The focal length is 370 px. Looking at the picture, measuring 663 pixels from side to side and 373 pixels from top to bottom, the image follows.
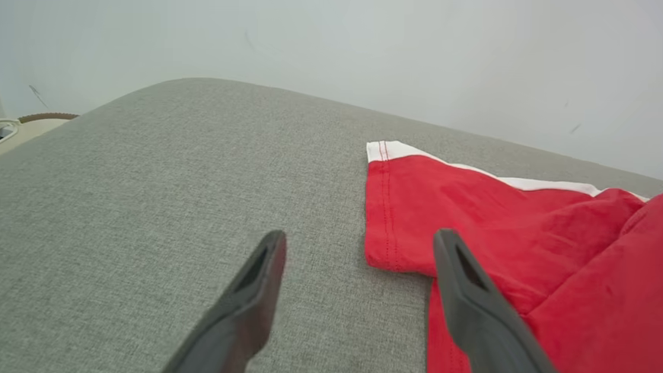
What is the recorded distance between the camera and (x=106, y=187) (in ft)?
0.84

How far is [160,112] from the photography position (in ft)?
1.24

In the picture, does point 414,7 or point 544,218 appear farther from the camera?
point 414,7

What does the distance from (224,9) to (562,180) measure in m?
0.55

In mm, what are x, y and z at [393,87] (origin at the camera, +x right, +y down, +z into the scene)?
(102, -161, 617)

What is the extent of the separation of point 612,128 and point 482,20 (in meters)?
0.28

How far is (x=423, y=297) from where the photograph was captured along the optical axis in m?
0.20

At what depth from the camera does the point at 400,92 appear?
618 millimetres

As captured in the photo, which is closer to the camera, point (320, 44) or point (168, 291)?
point (168, 291)

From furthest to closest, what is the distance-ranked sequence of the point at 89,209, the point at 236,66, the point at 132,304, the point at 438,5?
the point at 236,66
the point at 438,5
the point at 89,209
the point at 132,304

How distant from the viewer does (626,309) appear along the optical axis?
0.15m

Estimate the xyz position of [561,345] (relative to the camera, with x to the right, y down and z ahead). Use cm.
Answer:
(11.2, 7.7, 16.3)

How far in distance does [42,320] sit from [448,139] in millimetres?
371

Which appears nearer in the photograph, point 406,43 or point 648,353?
point 648,353

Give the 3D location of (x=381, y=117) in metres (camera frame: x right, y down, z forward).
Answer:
(0.058, -0.080, 0.437)

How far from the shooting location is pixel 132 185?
0.26 meters

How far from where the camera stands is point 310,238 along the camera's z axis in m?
0.23

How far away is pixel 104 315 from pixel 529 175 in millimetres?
354

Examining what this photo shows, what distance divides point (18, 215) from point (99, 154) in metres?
0.08

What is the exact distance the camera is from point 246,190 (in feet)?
0.86

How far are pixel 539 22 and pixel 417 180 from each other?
1.409ft

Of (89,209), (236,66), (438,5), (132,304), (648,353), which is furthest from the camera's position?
(236,66)

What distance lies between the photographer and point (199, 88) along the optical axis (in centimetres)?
45.6
